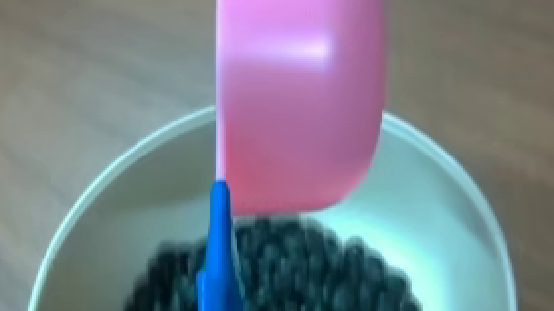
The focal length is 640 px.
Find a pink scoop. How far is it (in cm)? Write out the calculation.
Position in the image: (301, 18)
Opposite edges: (216, 58), (384, 58)
Size in pixels = 384 - 216 = 168 px
Real size ≈ 3.6 cm
Depth = focal length * real size / size in pixels = 640 * 3.6 / 168 = 13.7 cm
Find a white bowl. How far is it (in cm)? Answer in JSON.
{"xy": [420, 214], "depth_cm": 24.6}
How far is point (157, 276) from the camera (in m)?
0.278
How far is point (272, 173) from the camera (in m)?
0.137
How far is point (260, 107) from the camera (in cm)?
13.1
